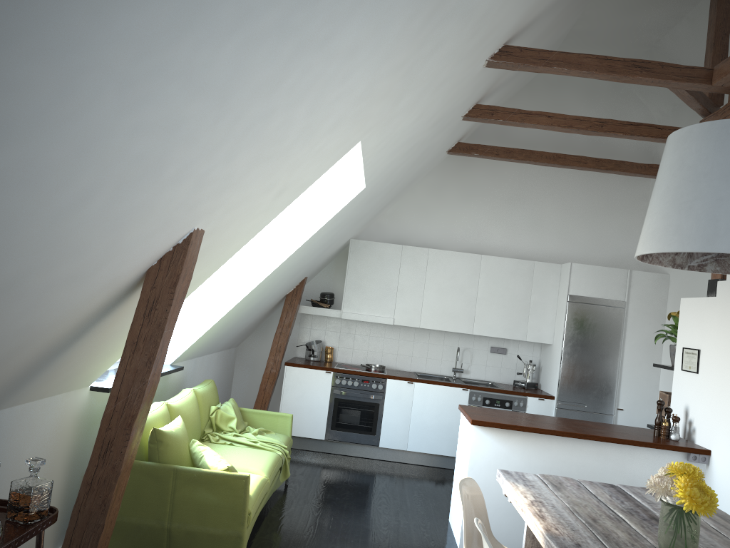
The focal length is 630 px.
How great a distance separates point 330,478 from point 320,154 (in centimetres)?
357

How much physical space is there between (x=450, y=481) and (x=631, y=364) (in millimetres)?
2329

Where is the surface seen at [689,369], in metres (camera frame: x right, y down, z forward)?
(2.48, 0.73, 4.84)

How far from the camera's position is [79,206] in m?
1.85

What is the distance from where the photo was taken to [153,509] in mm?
3491

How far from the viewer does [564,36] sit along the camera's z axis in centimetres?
677

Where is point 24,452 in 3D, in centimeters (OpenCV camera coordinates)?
(-166, 87, 309)

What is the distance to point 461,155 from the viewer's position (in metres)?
7.35

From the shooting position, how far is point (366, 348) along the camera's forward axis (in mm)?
7569

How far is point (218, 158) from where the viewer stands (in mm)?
2339

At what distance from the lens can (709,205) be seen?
2284 mm

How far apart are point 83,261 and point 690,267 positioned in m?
2.52

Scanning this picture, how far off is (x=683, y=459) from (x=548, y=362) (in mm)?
2718

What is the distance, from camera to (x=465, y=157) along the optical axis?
7675mm

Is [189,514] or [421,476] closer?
[189,514]

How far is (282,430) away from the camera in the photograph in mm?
5511

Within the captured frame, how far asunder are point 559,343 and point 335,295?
2.63 meters

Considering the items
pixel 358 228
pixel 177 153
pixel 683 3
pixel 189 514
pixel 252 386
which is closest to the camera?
pixel 177 153

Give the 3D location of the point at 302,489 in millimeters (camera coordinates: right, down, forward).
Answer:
(-533, 1842, 5400)

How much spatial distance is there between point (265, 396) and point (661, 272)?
459 centimetres

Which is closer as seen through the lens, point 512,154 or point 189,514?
point 189,514

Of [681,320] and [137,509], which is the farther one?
[681,320]

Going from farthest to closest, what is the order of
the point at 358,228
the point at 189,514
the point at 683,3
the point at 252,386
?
the point at 252,386, the point at 358,228, the point at 683,3, the point at 189,514
